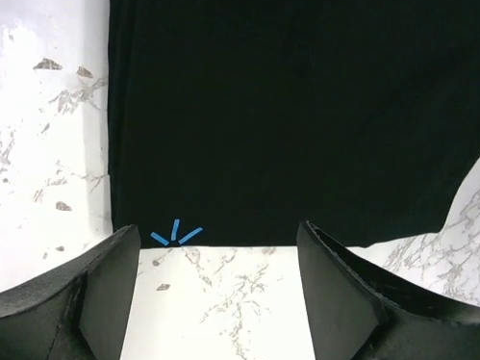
fingertips to the black t-shirt near <292, 90> under 0.06 meters? Reply YES or NO.
NO.
